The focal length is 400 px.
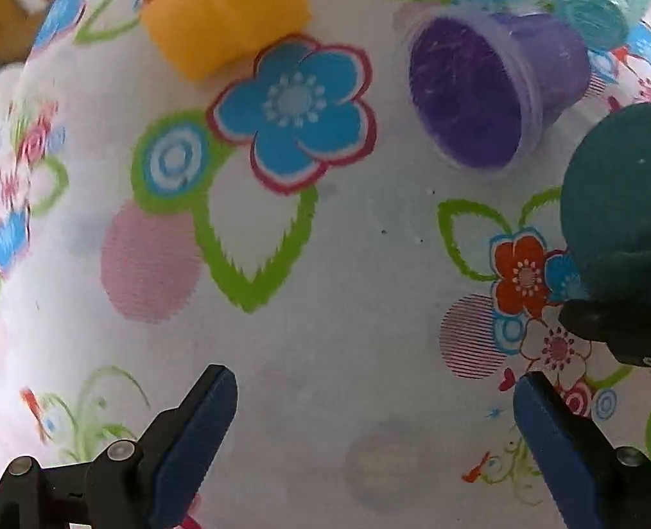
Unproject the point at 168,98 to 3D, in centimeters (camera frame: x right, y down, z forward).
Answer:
(-8.9, -9.0, 19.2)

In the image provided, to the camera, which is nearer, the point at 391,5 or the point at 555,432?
the point at 555,432

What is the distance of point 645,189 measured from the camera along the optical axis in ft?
0.26

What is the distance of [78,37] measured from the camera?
20.8cm

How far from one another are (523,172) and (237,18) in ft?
0.52

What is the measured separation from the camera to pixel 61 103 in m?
0.20

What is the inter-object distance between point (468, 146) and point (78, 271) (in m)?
0.20

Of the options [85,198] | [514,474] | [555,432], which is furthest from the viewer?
[85,198]

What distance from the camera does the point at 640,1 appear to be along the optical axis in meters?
0.14

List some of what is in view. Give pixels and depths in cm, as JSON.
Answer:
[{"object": "flowered tablecloth", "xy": [336, 303], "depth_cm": 17.1}, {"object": "purple cup", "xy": [490, 92], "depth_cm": 14.2}, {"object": "orange cup", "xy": [221, 1], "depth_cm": 14.4}]

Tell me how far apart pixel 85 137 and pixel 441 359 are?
22.6 cm

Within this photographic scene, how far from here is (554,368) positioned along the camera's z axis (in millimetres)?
160

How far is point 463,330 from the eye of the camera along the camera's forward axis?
0.544ft

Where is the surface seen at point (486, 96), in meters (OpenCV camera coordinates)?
(0.066, -0.072, 0.146)

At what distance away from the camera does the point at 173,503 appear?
0.07 m

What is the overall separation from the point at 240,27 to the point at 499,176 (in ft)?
0.48

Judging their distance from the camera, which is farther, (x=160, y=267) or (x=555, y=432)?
(x=160, y=267)

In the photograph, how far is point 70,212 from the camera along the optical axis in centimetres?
18.4
